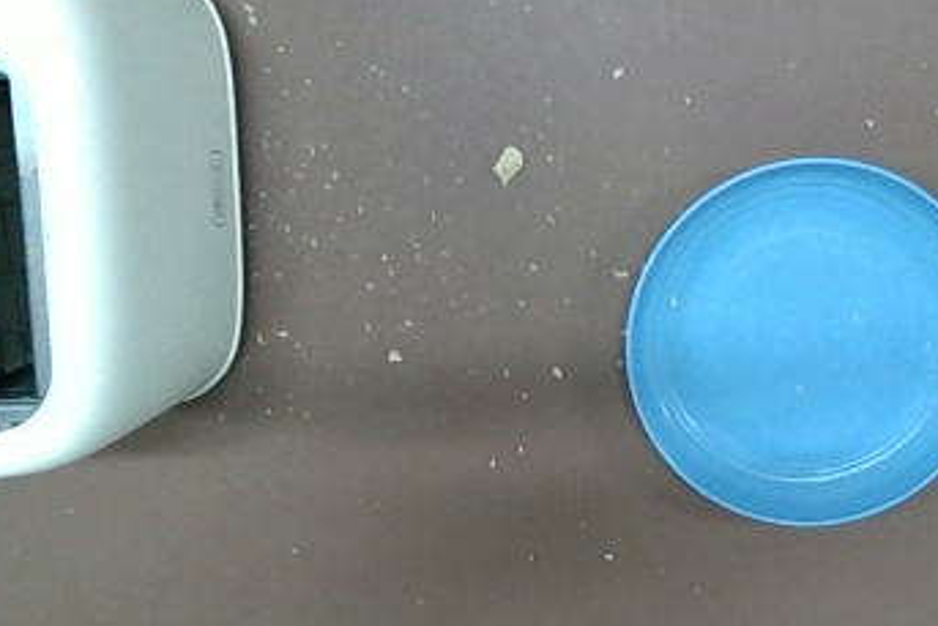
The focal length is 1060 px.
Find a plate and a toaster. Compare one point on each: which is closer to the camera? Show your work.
Plate: pixel (813, 323), depth ~ 57.8 cm
Toaster: pixel (53, 64), depth ~ 40.0 cm
Comparison: 40.0 < 57.8
Closer to the camera: toaster
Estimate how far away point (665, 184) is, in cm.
57.1
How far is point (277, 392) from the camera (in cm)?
58.1
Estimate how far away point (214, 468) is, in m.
0.585
